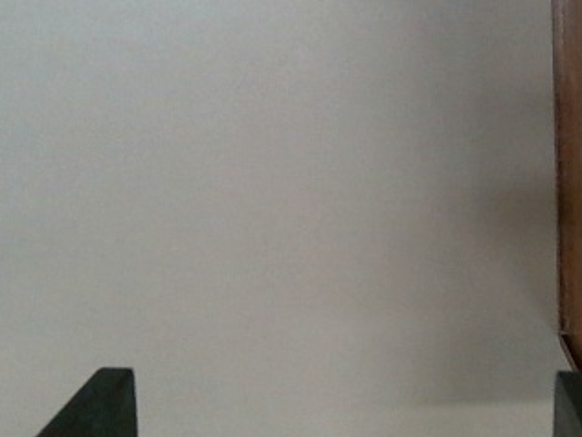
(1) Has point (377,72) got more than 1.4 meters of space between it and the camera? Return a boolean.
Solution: False
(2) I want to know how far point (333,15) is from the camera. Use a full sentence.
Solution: Looking through the camera, point (333,15) is about 0.597 meters away.
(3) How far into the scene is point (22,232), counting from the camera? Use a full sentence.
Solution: Point (22,232) sits 0.697 meters from the camera.
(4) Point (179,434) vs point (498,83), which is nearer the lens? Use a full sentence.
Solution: Between point (179,434) and point (498,83), the one more in the foreground is point (498,83).
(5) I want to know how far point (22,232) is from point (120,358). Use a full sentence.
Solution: The distance separating point (22,232) and point (120,358) is roughly 0.149 meters.
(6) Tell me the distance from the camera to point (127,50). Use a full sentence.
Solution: The depth at point (127,50) is 0.634 meters.
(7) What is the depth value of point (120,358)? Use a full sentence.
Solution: The range from the camera to point (120,358) is 0.718 meters.
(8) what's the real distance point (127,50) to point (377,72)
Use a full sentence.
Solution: Between point (127,50) and point (377,72), the distance is 0.219 meters.
